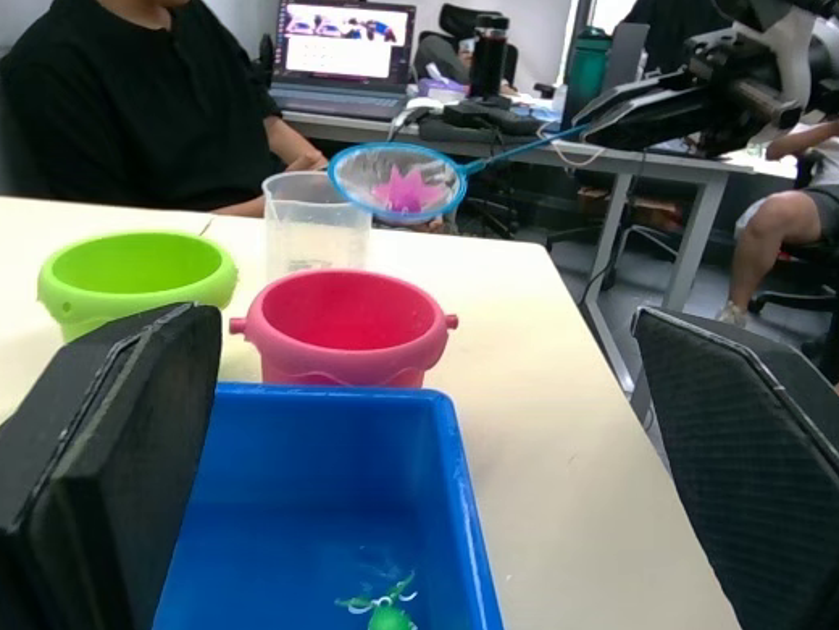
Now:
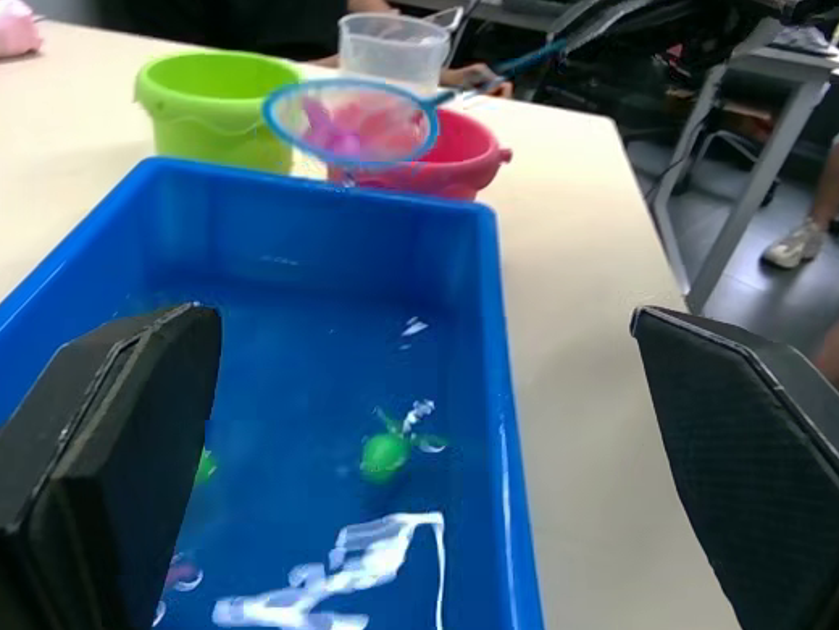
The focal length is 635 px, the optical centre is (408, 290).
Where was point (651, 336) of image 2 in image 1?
on the gripper
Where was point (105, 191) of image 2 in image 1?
[8, 394]
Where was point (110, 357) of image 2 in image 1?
on the gripper
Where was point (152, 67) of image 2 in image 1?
[57, 259]
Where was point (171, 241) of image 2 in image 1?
hidden
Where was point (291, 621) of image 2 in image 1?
out of view
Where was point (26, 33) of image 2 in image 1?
out of view
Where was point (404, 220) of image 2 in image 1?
[352, 417]
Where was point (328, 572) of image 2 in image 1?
out of view
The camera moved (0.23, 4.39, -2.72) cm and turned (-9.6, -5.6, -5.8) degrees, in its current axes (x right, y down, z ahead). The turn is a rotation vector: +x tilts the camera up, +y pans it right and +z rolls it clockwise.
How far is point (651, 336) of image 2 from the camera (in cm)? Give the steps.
Match in image 1: it moves with the camera, so can't triangulate
Depth: about 9.6 cm
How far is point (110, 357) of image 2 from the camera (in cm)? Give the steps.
Match in image 1: it moves with the camera, so can't triangulate
Depth: about 7.0 cm
